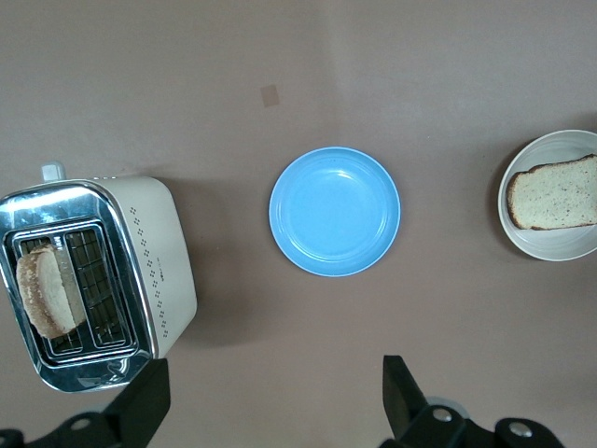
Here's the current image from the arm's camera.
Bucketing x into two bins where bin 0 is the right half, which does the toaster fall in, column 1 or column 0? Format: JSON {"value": "column 1"}
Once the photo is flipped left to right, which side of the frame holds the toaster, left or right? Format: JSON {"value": "right"}
